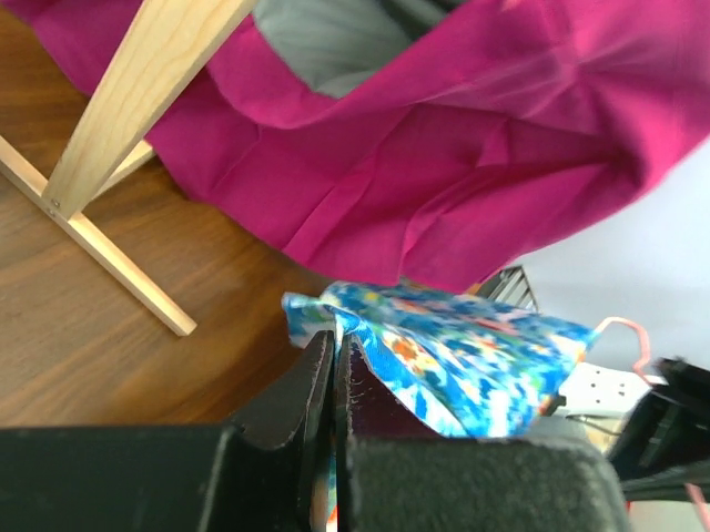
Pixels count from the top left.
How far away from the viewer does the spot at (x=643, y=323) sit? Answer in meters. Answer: Roughly 0.748 m.
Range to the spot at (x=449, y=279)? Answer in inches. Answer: Depth: 14.9 in.
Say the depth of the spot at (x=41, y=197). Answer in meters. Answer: It's about 0.306 m away.
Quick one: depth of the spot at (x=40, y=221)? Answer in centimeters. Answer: That's 32.1 cm.
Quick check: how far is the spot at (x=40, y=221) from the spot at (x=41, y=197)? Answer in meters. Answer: About 0.025 m.
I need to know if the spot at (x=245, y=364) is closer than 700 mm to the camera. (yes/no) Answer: Yes
